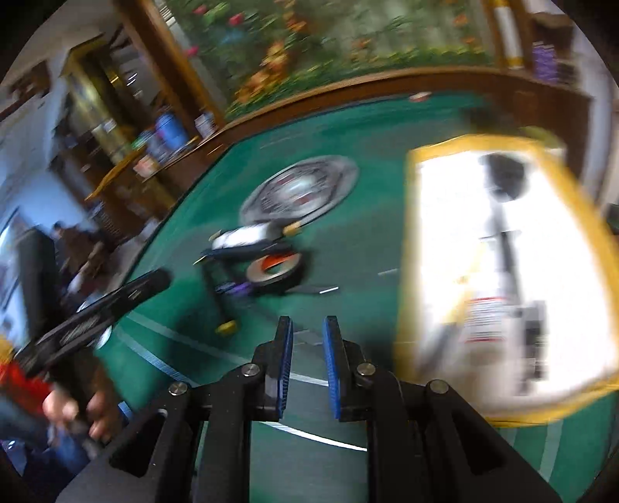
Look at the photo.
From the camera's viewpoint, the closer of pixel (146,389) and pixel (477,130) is pixel (146,389).
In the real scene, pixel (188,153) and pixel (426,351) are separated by 178 cm, point to point.
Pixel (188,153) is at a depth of 142 cm.
